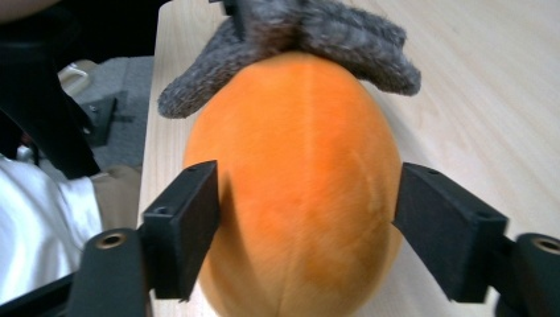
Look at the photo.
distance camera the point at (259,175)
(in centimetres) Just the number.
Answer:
11.2
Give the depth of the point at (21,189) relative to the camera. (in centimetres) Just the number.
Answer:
27.0
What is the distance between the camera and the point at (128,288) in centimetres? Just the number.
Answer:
4.8
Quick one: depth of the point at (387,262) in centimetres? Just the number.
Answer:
10.4
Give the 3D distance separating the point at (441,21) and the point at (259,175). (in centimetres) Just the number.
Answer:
33.7
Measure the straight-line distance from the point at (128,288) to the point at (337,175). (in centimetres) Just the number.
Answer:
8.0
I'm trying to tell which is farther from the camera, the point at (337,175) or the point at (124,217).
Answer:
point at (124,217)
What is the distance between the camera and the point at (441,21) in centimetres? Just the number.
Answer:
33.1
